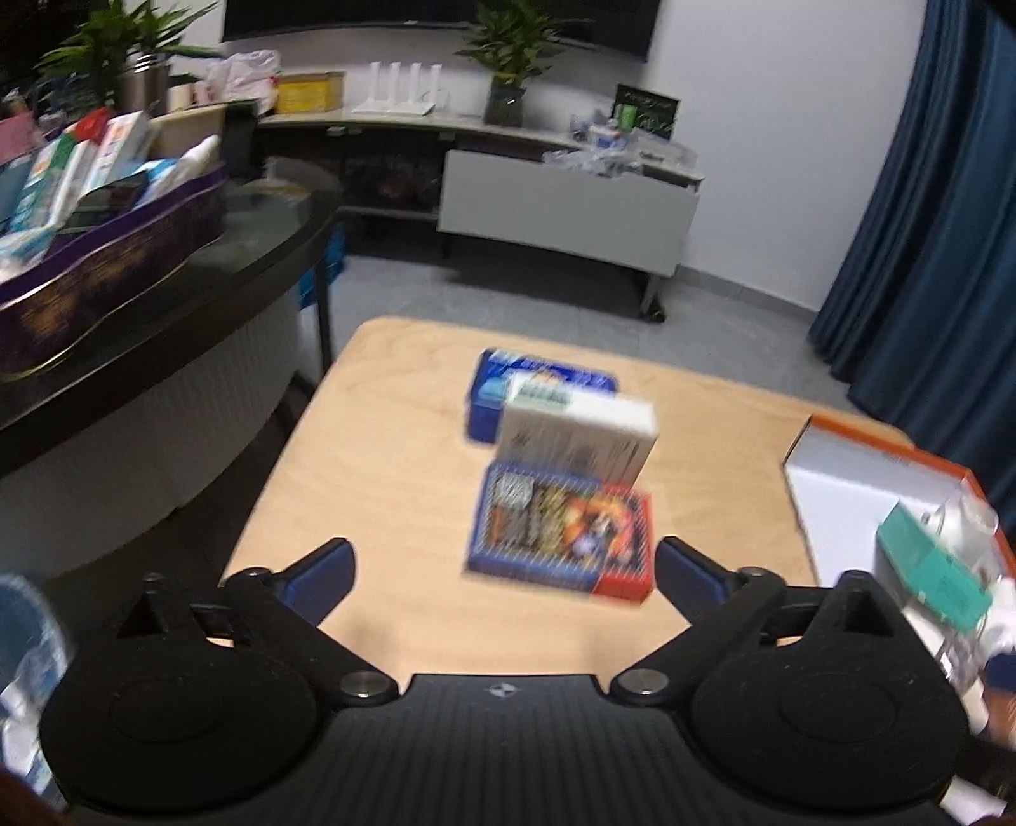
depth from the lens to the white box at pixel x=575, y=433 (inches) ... 9
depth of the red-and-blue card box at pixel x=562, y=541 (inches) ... 8
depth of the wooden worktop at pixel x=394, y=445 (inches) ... 10
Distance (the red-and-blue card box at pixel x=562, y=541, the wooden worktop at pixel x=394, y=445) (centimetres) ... 11
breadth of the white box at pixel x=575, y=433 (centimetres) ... 4
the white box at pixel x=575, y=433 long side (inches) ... 3
